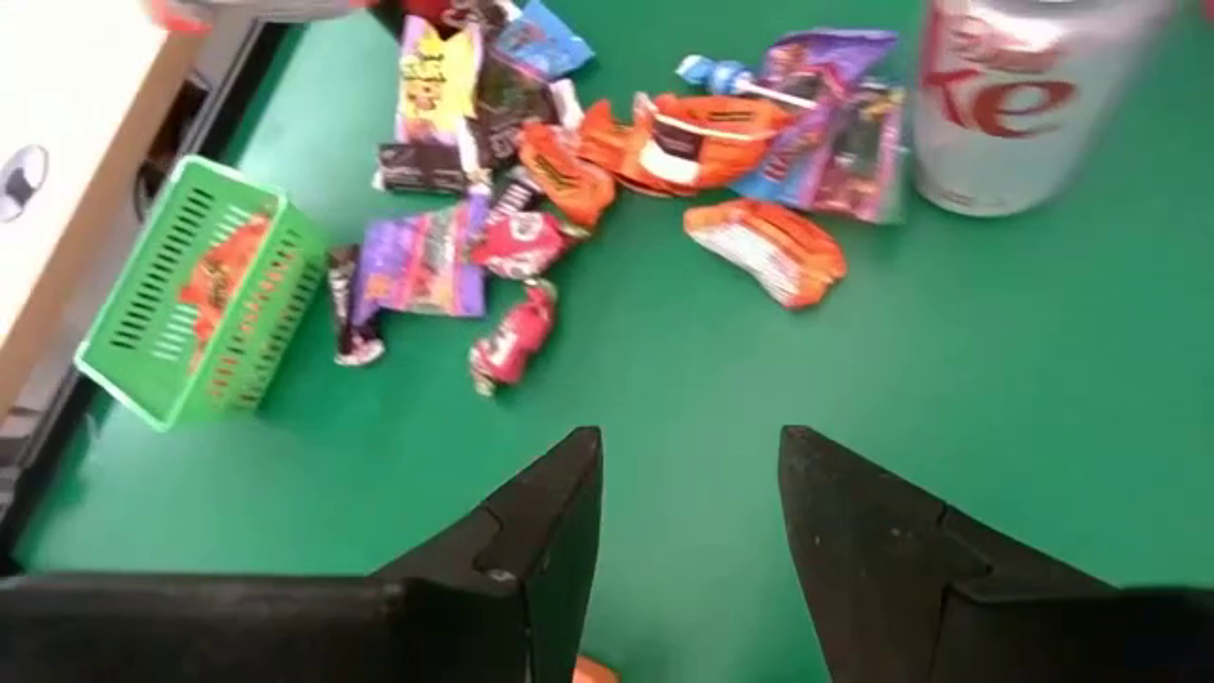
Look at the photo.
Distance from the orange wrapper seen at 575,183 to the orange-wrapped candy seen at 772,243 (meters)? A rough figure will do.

0.11 meters

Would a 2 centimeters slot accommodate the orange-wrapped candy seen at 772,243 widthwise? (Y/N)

N

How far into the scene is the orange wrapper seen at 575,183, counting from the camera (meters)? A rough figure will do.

Approximately 0.33 meters.

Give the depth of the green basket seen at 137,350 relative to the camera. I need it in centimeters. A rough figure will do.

Around 41 centimeters.

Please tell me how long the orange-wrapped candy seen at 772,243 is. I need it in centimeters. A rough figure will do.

Probably 7 centimeters.

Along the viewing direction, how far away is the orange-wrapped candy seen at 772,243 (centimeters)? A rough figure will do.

Its depth is about 28 centimeters.

